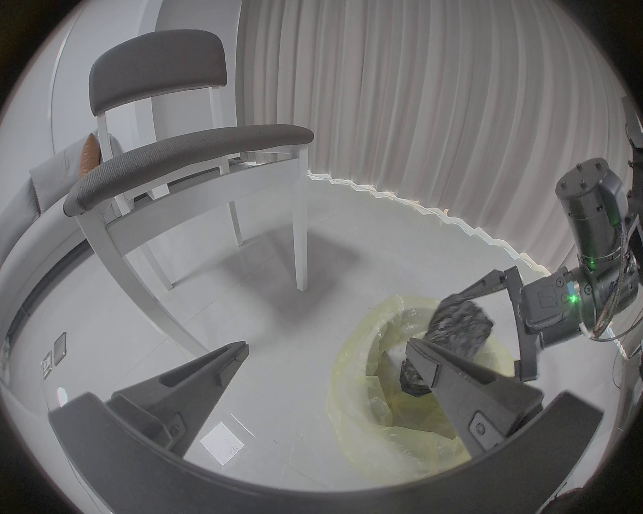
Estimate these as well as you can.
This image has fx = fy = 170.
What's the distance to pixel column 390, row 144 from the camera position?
About 1039 mm.
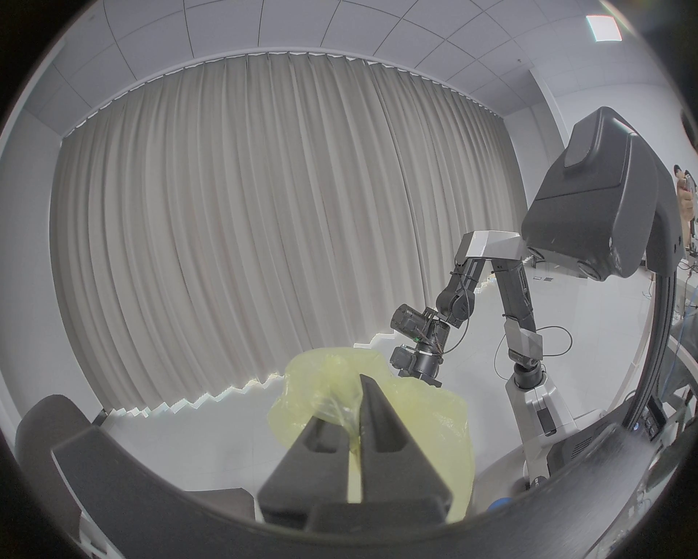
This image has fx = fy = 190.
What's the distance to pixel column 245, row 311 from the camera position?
About 1228 mm.
